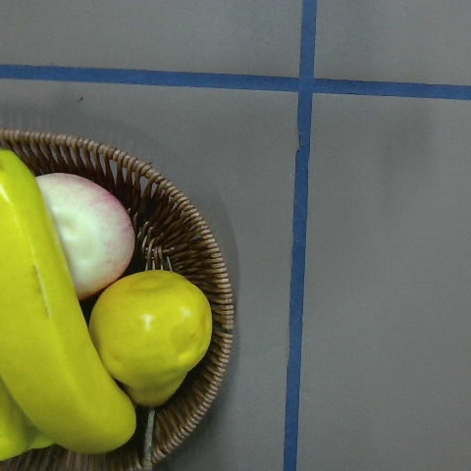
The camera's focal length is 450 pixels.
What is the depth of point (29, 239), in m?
0.22
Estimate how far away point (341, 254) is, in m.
0.34
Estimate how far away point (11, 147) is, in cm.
28.6
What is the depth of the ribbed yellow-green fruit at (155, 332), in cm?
26.0
